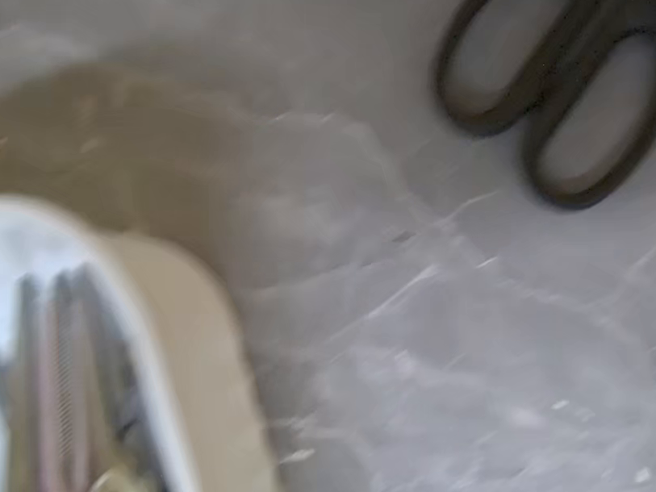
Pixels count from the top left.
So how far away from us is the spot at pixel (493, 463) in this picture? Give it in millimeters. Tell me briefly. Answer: Approximately 187 millimeters.
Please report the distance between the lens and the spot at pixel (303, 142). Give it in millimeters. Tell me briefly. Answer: Roughly 211 millimeters from the viewpoint.
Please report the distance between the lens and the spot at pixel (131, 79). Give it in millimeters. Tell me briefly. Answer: Its depth is about 236 millimeters.
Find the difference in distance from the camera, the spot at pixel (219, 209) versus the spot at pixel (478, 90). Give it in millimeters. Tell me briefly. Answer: Roughly 32 millimeters farther from the camera.
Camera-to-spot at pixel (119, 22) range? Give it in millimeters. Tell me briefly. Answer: Its depth is about 238 millimeters.
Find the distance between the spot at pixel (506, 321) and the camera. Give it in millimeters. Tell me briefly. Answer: Somewhere near 187 millimeters.
